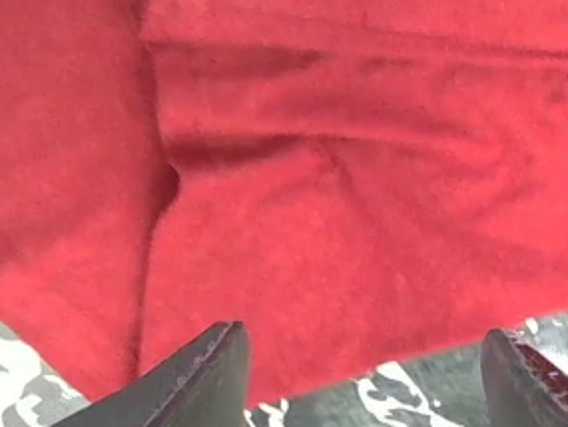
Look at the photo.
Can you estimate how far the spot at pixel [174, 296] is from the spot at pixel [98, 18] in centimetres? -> The distance of the spot at pixel [98, 18] from the spot at pixel [174, 296] is about 11.3 centimeters.
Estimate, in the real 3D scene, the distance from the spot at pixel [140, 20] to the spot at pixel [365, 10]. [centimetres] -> From the spot at pixel [140, 20] to the spot at pixel [365, 10] it is 8.0 centimeters.
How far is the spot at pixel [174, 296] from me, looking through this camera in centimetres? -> In this image, the depth of the spot at pixel [174, 296] is roughly 32.7 centimeters.
